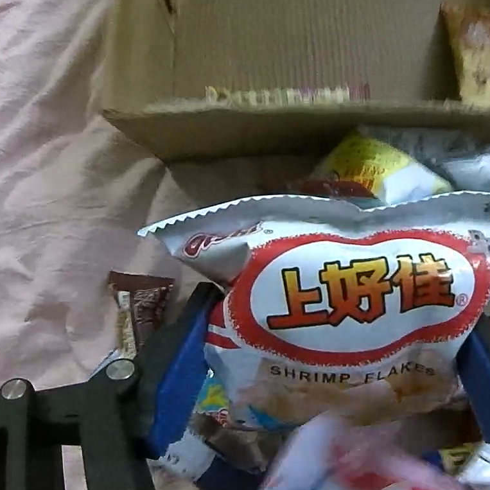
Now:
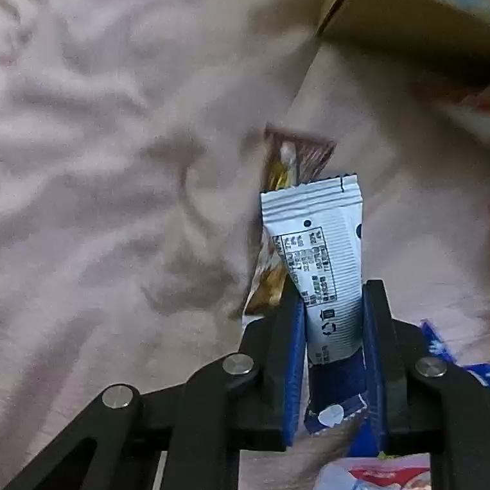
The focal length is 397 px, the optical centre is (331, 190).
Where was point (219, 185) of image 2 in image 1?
[89, 334]
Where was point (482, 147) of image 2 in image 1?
hidden
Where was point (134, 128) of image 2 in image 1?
[22, 293]
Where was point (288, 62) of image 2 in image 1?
[129, 201]
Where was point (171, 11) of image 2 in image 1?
[30, 179]
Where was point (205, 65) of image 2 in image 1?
[60, 225]
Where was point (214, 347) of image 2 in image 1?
hidden
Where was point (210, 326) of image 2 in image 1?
hidden
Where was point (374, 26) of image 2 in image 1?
[184, 143]
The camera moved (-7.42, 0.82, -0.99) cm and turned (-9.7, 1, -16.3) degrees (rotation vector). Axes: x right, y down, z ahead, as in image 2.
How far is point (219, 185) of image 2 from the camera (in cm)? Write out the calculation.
Same point in image 1: (89, 334)
Lens distortion: too large to triangulate
Estimated depth ≈ 16.1 cm
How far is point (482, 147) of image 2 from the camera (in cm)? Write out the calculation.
Same point in image 1: hidden, so can't triangulate
Estimated depth ≈ 20.3 cm
